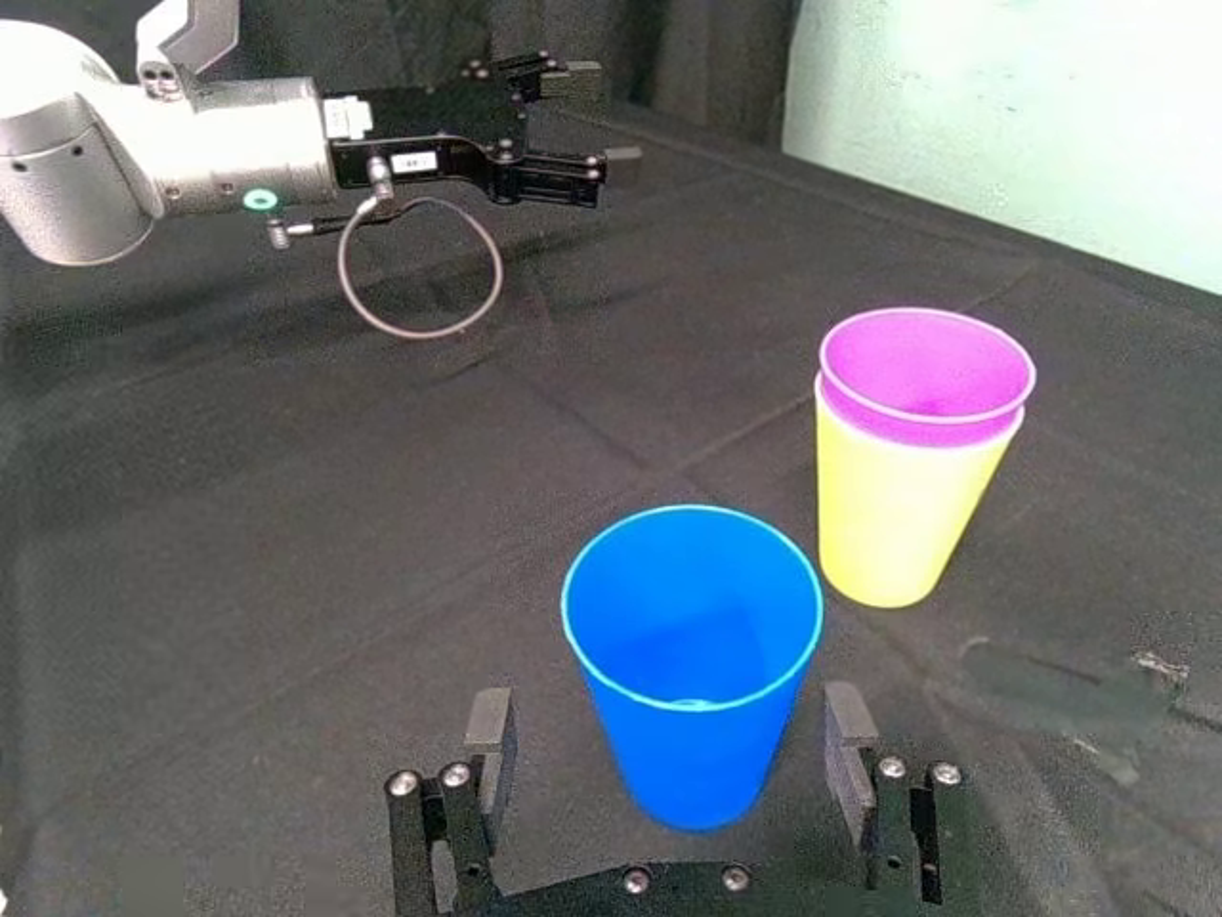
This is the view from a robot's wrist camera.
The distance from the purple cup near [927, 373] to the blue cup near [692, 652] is 12.8 centimetres.
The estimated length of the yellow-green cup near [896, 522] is 10.4 centimetres.
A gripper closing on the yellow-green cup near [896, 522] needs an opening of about 5.6 centimetres.
